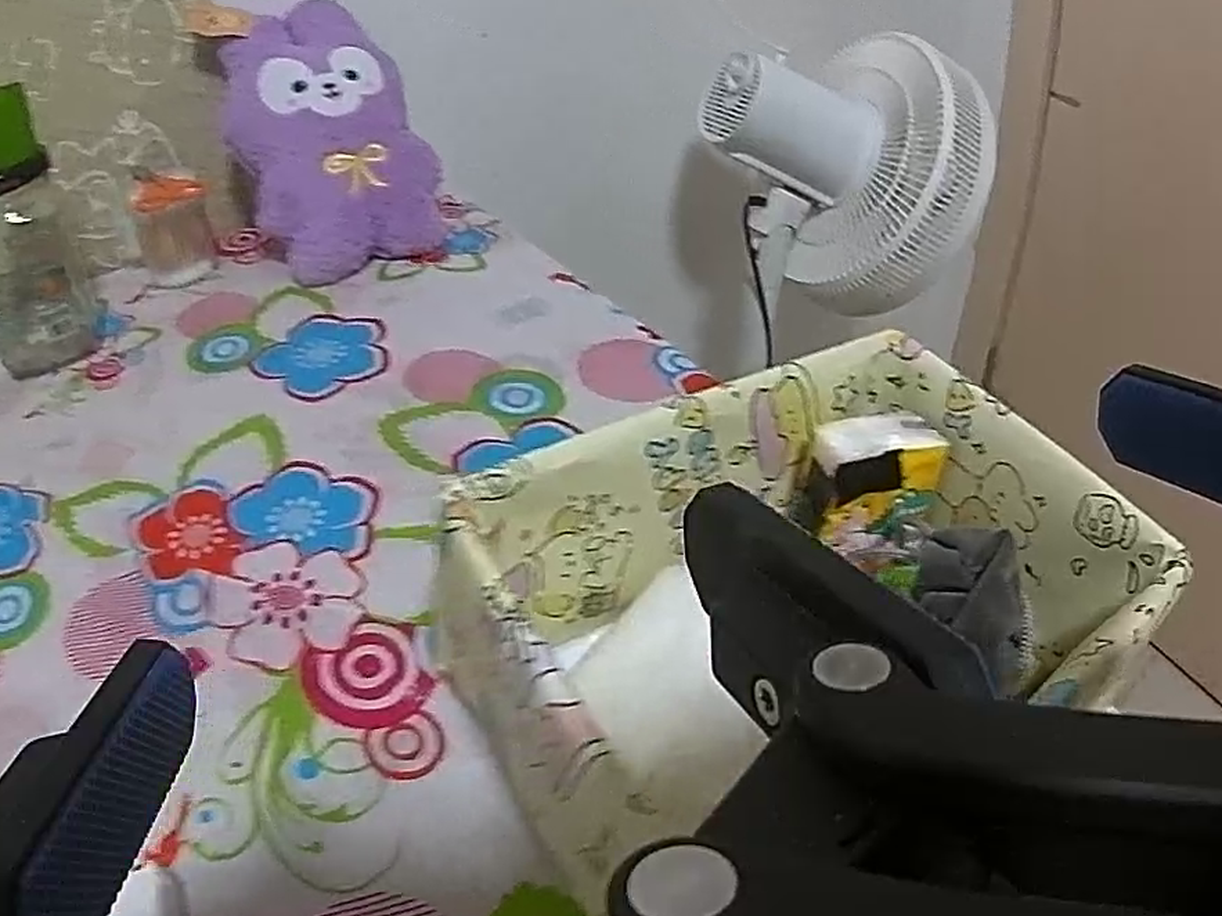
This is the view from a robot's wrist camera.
A person stands opposite the camera, facing it. Is 'reach right from the purple plush rabbit' the right advice for getting the white fan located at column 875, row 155? -> no
If this image were rotated 180 degrees, on which side of the white fan would the purple plush rabbit be, right or left? -> right
